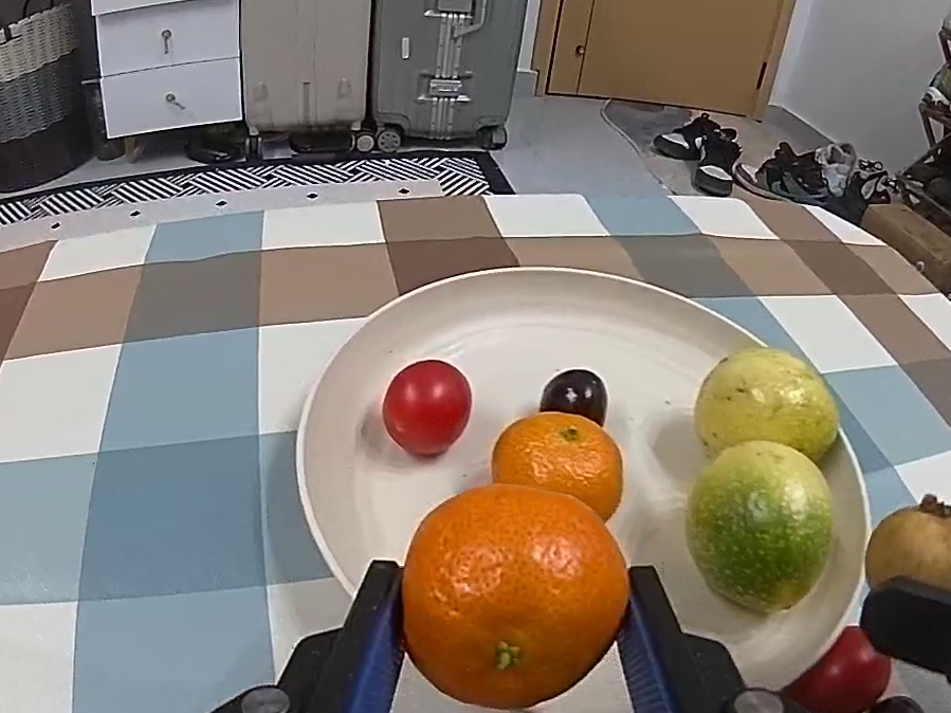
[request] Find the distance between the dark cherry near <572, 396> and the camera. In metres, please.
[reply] approx. 0.228 m
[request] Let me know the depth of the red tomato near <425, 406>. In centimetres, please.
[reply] approx. 21.1 cm
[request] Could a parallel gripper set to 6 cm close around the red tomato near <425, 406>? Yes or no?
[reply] yes
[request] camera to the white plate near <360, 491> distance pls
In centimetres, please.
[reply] approx. 21.2 cm
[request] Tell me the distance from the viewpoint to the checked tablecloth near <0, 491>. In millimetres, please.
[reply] approx. 192 mm
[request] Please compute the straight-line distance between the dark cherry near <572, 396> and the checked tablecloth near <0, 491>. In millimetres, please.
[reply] approx. 223 mm
